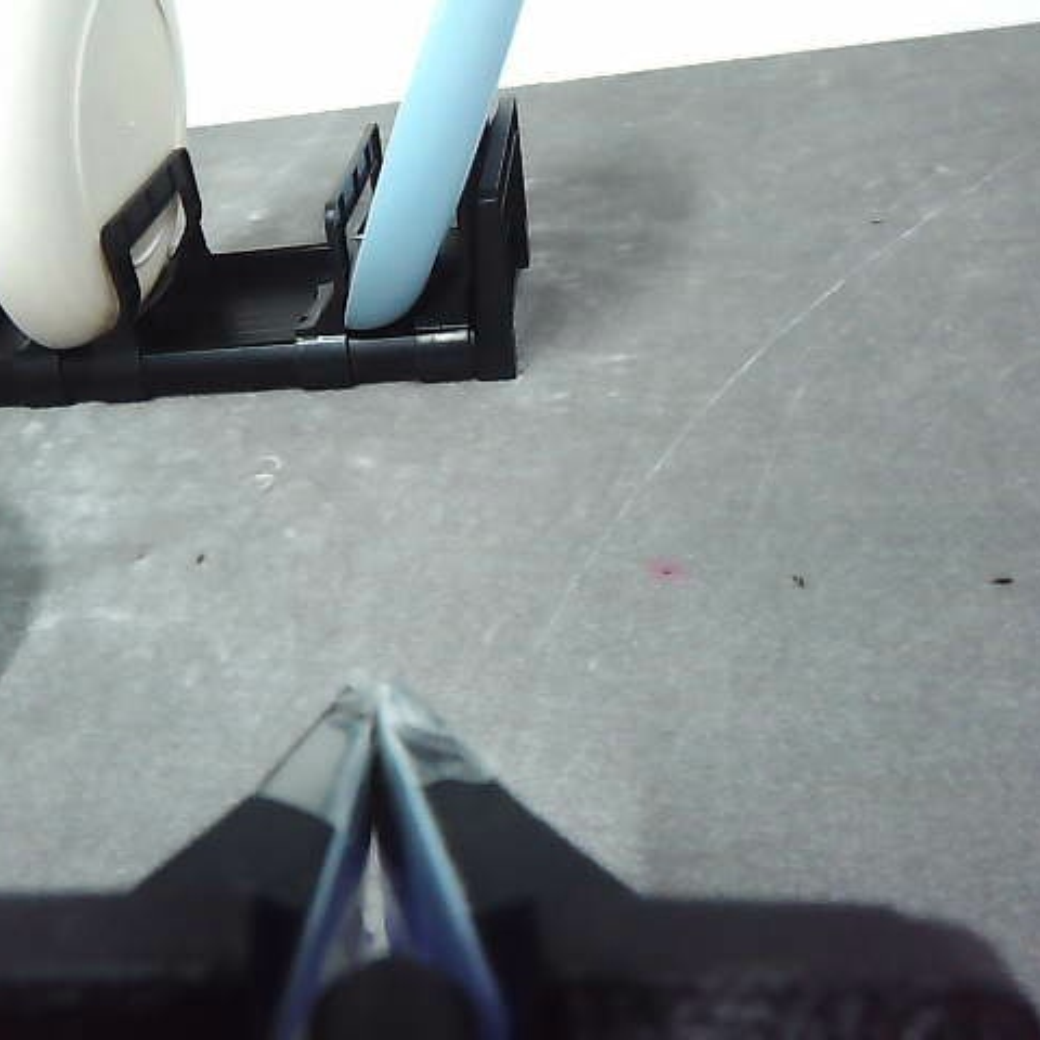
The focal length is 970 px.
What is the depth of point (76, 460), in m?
0.411
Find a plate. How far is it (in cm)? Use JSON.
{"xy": [449, 98], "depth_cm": 32.5}
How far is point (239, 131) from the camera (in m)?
0.740
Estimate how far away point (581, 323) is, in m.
0.428
